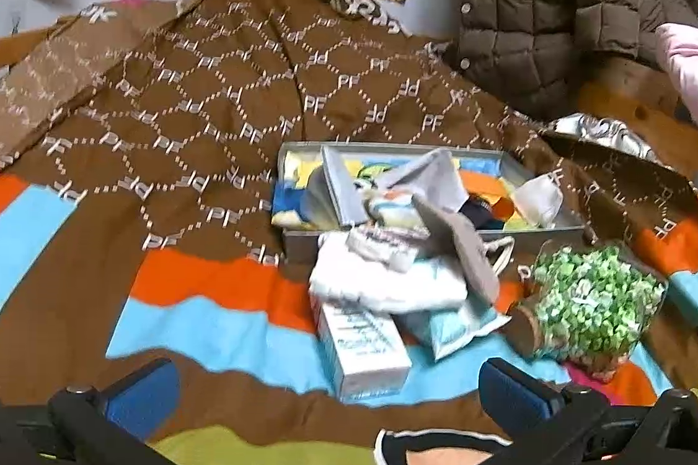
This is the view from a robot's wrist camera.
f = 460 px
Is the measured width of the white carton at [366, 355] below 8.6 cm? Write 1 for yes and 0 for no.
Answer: 1
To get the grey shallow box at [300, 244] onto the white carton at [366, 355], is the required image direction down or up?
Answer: down
